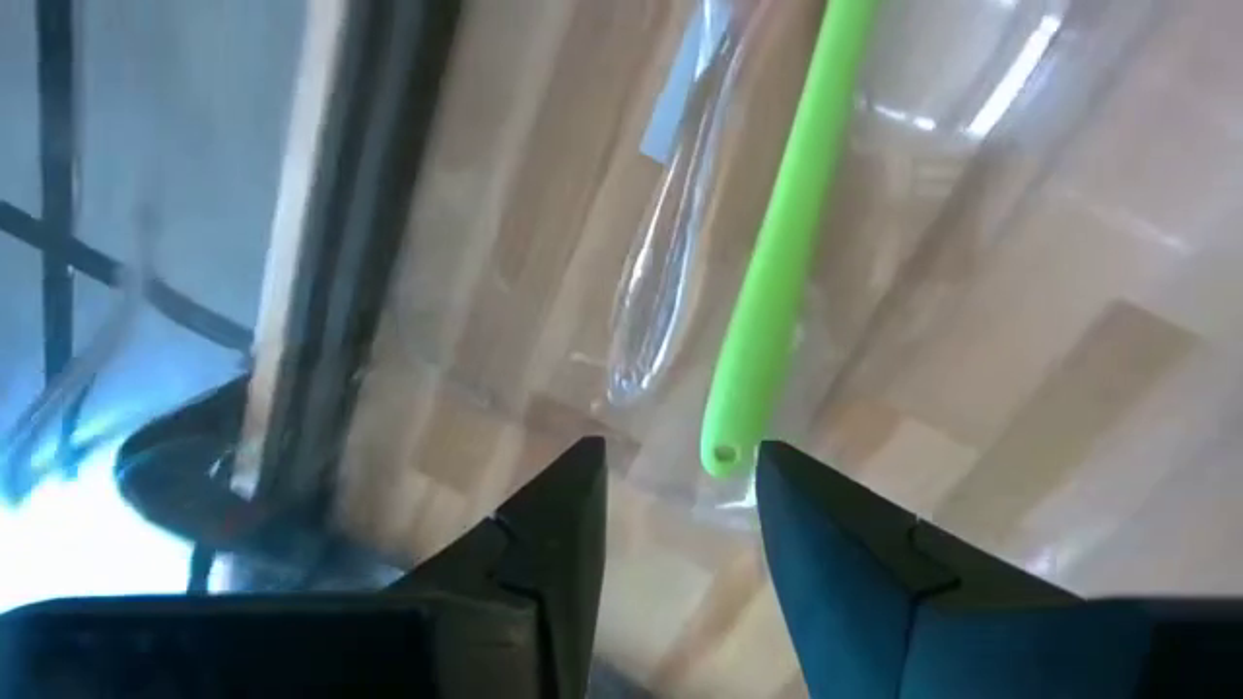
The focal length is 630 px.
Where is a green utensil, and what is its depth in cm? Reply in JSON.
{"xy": [779, 272], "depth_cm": 17.3}
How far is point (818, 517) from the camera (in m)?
0.079
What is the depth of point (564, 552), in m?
0.069
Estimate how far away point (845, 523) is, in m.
0.074
